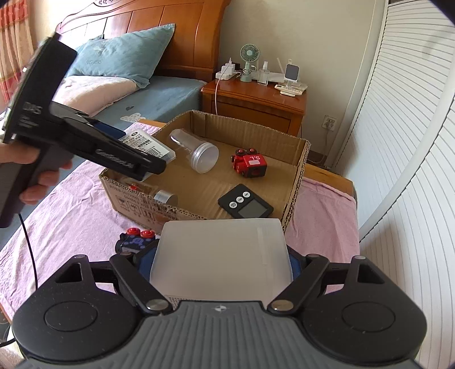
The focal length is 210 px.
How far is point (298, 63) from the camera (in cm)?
97.4
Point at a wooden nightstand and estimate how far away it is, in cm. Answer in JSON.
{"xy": [250, 101], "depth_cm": 85.8}
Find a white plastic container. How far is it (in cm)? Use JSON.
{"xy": [202, 153], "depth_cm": 33.5}
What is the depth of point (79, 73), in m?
0.91
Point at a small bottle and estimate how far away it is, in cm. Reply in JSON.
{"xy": [263, 77], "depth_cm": 97.1}
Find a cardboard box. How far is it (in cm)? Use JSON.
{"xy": [198, 191], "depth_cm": 33.6}
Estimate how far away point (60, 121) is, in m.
0.11
